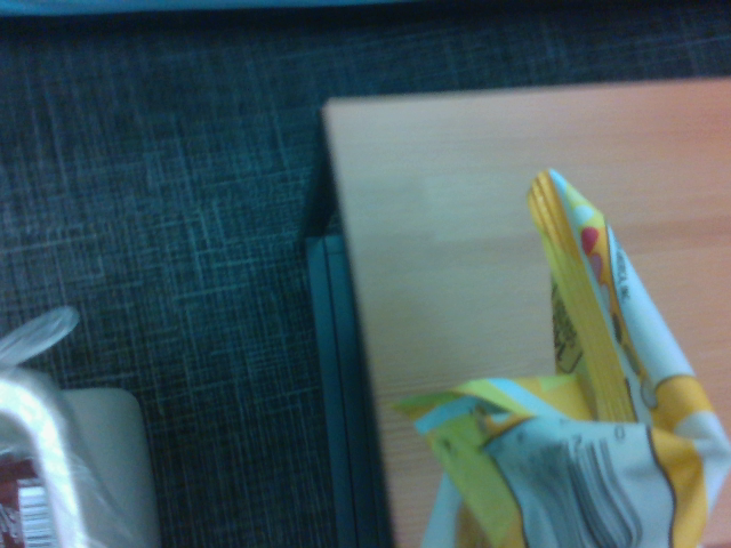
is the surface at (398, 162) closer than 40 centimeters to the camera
yes
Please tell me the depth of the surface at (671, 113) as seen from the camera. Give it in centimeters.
About 32.8 centimeters.
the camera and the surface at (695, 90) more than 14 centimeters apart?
yes
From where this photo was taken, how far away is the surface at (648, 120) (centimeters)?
The camera is 32.6 centimeters from the surface at (648, 120).
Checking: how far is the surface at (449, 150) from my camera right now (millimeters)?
It's roughly 313 millimeters from the lens.
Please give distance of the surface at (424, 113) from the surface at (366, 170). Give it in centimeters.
Roughly 3.9 centimeters in a straight line.
